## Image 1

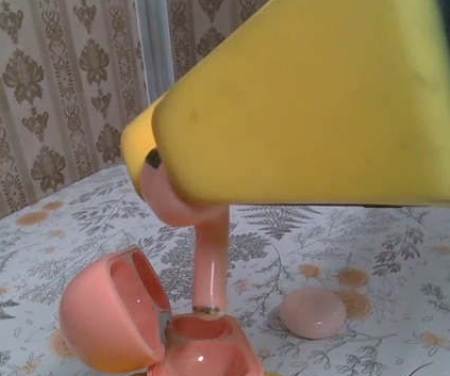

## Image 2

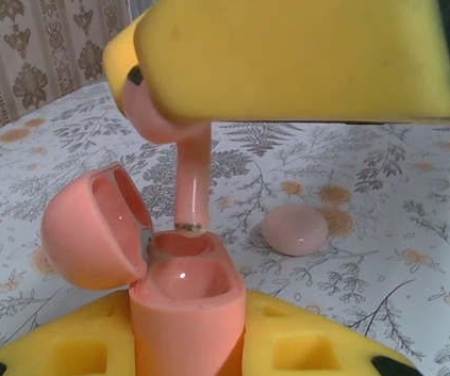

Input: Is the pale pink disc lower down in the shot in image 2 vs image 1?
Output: no
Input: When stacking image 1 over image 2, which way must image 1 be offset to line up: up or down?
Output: up
